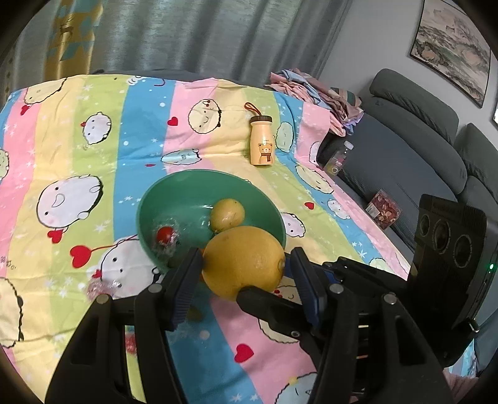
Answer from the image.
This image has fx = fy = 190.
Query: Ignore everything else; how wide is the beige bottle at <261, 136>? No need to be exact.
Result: About 67 mm.
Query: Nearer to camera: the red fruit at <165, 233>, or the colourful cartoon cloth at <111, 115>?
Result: The red fruit.
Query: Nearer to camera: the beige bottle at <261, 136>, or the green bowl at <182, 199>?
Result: The green bowl.
